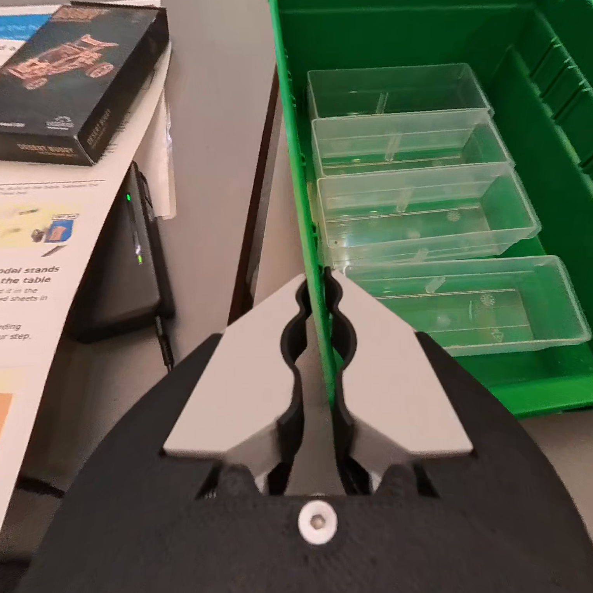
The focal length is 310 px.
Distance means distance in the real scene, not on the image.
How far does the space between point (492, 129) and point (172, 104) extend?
0.273 metres

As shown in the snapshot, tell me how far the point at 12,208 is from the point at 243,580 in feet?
0.882

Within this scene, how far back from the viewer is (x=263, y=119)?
0.291 meters

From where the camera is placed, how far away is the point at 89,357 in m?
0.209

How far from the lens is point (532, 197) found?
0.768 feet

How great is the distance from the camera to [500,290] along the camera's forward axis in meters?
0.212

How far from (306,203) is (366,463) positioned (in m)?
0.118

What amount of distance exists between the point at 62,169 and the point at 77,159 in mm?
15

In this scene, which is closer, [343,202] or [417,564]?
[417,564]

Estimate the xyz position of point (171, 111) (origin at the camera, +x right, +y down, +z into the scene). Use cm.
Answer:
(-10.9, -16.6, 29.5)

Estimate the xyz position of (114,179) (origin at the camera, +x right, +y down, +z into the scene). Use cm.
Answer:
(-12.5, -8.1, 23.2)

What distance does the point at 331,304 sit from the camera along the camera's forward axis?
127 millimetres

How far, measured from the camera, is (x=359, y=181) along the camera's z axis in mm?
220

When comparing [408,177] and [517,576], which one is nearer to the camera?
[517,576]

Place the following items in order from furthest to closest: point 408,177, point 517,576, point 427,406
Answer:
1. point 408,177
2. point 427,406
3. point 517,576

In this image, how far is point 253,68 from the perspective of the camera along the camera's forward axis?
1.044 ft

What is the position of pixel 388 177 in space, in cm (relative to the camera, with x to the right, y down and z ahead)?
(6.7, -8.5, 22.1)

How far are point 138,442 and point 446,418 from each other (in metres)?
0.066

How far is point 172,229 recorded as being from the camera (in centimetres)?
24.7

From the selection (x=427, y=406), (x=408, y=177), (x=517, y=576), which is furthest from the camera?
(x=408, y=177)

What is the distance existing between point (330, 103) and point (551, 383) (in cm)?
26.6

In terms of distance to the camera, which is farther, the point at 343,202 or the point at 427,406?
the point at 343,202

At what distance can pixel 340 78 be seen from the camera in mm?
260
